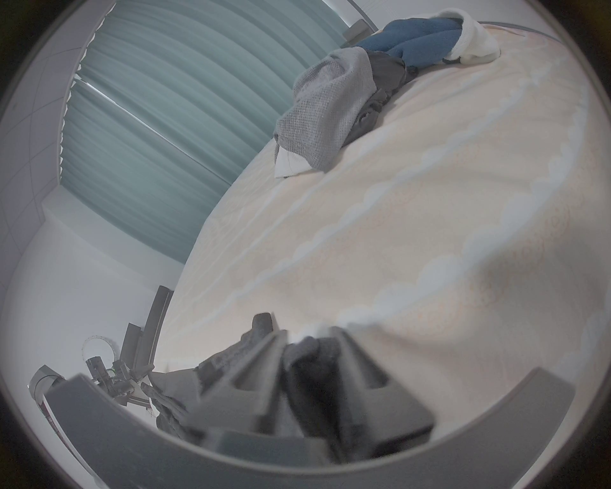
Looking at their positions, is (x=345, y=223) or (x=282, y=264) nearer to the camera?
(x=345, y=223)

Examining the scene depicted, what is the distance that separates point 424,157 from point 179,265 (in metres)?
2.900

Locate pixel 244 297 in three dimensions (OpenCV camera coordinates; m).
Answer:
(-0.074, 0.065, 0.190)

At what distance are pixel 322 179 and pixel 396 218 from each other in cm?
11.6

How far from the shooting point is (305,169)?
8.34 inches

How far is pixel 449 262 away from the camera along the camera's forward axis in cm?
6.8

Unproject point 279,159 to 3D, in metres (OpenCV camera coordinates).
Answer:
(-0.043, -0.142, 0.254)

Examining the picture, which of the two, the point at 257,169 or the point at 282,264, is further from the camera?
the point at 257,169

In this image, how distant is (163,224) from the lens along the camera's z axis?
167.3cm

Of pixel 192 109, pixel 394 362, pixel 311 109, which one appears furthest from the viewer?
pixel 192 109

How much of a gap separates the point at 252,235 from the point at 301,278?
0.160 meters

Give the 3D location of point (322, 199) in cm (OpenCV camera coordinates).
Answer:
(1.9, -4.8, 17.3)

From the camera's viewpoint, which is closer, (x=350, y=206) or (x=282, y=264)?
(x=350, y=206)

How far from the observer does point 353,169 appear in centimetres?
15.9

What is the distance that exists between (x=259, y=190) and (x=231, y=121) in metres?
1.228

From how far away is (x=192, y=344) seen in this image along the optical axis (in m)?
0.271

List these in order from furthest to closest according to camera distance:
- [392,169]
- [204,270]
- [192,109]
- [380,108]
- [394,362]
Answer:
1. [192,109]
2. [204,270]
3. [380,108]
4. [392,169]
5. [394,362]

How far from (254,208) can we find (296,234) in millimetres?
199

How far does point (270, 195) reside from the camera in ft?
0.957

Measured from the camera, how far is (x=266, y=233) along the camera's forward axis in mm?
233

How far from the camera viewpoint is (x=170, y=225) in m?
1.716

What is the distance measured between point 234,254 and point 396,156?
0.955 feet

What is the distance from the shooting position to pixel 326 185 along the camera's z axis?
18.0 centimetres
